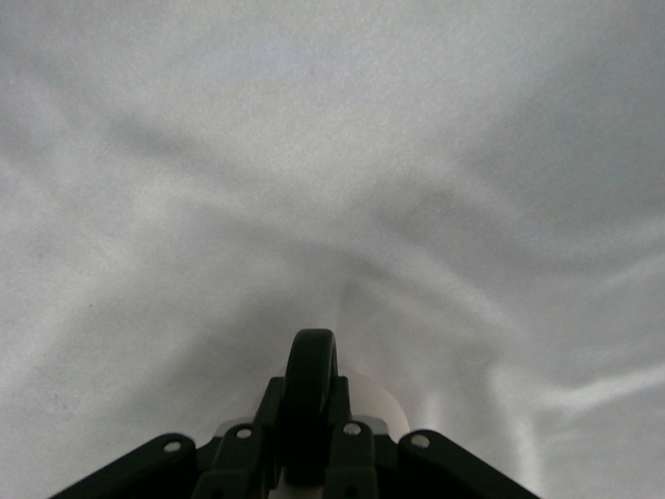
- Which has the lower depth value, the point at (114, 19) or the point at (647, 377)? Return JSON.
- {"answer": "point at (114, 19)"}
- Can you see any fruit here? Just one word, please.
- No
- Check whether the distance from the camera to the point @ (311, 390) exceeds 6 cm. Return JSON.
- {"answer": true}
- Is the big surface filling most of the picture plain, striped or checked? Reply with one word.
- Plain
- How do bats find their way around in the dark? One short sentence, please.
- Many bats make high-pitched calls and listen for the echoes.
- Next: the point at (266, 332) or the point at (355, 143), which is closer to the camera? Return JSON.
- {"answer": "point at (355, 143)"}
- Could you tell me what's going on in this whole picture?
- A black gripper reaches in from the bottom edge over a pale grey, slightly shiny surface with soft folds and shadows. Something whitish and rounded peeks out from behind the gripper. Otherwise the scene is empty.
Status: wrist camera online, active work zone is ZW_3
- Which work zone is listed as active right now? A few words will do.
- Work zone ZW_3
